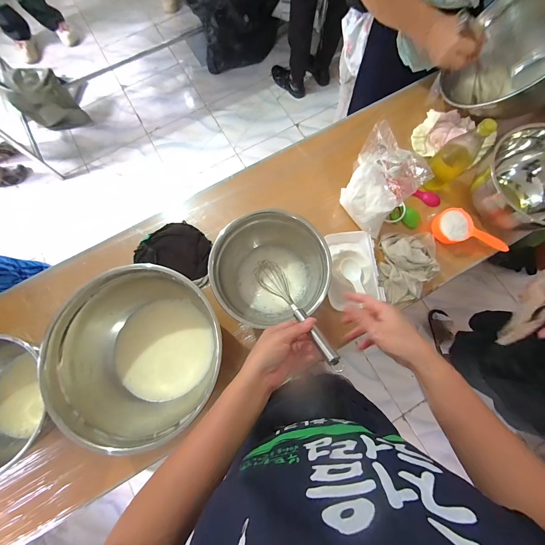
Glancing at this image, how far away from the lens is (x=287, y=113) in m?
1.51

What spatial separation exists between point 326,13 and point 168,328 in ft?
5.57

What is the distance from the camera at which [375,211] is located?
20.06 inches

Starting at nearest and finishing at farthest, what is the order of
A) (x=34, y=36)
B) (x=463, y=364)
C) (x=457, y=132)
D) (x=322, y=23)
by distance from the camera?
(x=457, y=132), (x=463, y=364), (x=322, y=23), (x=34, y=36)

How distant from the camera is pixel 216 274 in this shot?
46.6cm

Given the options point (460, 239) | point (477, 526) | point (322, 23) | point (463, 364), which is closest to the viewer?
point (477, 526)

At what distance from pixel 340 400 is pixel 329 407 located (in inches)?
0.77

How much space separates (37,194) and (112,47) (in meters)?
1.06

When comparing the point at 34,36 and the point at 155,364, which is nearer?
the point at 155,364

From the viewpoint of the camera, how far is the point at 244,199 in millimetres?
632

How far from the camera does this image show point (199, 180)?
144.8 centimetres

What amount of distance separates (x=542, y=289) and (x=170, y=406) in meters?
0.74

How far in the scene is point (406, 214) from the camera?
58.7cm

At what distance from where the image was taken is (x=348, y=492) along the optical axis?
0.20 m

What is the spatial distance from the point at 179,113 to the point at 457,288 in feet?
5.79

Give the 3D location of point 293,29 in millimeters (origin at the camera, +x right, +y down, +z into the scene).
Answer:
(101, -1178, 1248)

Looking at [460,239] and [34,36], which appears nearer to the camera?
[460,239]

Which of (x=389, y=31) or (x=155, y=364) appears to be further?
(x=389, y=31)

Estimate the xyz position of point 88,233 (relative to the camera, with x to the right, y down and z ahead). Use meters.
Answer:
(-1.002, -0.214, 1.402)

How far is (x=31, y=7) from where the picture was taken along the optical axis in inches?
55.04

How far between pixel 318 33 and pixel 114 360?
1.81 meters

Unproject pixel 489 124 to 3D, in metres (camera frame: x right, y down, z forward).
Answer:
(0.374, -0.256, 0.444)

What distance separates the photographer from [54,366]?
1.324 ft
